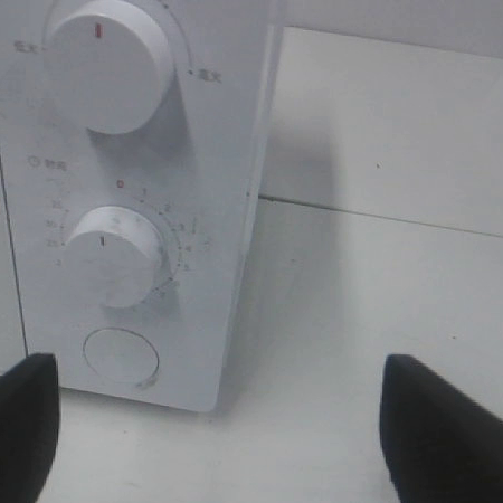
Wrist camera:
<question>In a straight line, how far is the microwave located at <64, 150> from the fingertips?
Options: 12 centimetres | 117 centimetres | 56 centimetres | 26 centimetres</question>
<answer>12 centimetres</answer>
